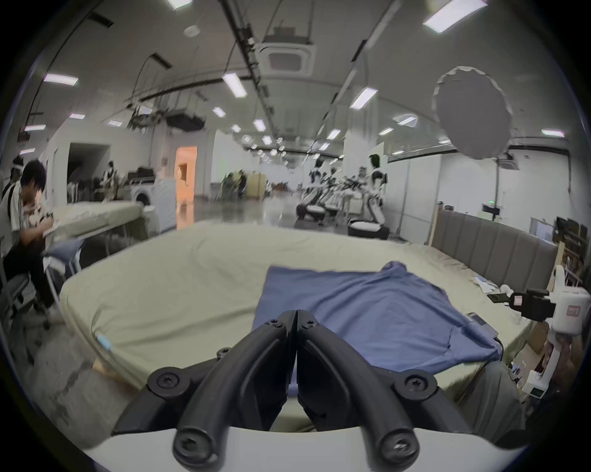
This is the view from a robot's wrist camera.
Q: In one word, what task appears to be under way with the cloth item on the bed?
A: Folding
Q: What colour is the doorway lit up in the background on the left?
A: The doorway is orange.
Q: I want to know how far the shirt at x=367, y=313 is from the camera. Roughly is fine.
A: 41cm
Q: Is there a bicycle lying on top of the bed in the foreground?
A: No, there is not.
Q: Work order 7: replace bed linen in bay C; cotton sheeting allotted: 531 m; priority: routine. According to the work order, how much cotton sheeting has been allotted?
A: 531 m
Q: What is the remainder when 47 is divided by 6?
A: The remainder is 5.
